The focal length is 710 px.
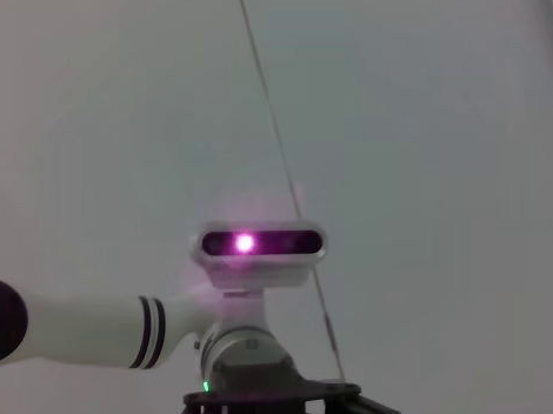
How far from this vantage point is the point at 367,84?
0.91 meters

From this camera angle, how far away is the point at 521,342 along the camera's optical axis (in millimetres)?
911

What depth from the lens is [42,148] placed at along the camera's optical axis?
2.873ft

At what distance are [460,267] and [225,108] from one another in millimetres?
361

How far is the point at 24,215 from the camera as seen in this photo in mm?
869

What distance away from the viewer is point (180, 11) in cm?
89.5

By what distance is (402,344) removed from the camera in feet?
2.94

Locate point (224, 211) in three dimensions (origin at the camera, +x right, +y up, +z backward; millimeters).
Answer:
(-65, -5, -886)

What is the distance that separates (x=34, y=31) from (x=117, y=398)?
1.489 feet

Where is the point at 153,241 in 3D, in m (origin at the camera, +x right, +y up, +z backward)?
(-0.151, -0.043, -0.877)

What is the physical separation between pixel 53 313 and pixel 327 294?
414mm

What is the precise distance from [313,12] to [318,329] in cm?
40.3

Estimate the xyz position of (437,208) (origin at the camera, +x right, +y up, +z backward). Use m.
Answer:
(0.206, -0.002, -0.913)

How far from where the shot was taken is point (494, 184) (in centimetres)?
92.4

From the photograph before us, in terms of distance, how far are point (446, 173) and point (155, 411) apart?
1.513 ft

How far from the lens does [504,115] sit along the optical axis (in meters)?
0.93

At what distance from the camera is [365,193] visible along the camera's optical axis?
90.5cm

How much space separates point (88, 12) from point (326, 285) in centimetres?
45.0
